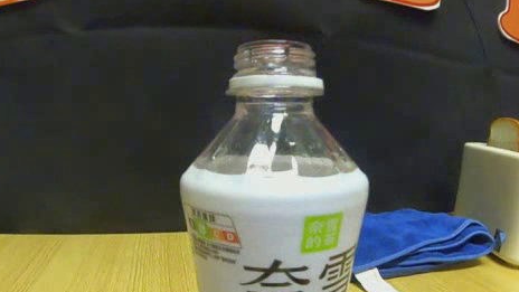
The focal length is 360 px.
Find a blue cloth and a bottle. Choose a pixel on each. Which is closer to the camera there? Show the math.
Blue cloth: at (412, 241), depth ≈ 38.0 cm
Bottle: at (273, 181), depth ≈ 9.2 cm
Compare the depths: 9.2 < 38.0
Answer: bottle
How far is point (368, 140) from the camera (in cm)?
47.7
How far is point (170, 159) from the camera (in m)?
0.449
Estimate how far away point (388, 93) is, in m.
0.454
